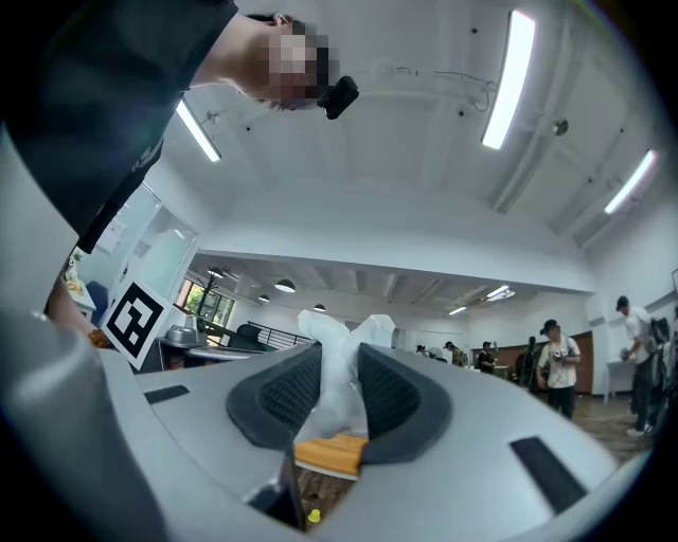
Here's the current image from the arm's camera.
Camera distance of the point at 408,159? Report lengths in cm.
201.1 cm
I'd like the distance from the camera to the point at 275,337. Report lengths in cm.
710.1 cm
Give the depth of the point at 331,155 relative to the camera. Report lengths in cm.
229.5 cm
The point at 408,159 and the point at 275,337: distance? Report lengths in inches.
325.8 in
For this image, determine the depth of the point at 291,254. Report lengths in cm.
218.5 cm
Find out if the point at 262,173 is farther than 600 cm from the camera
No
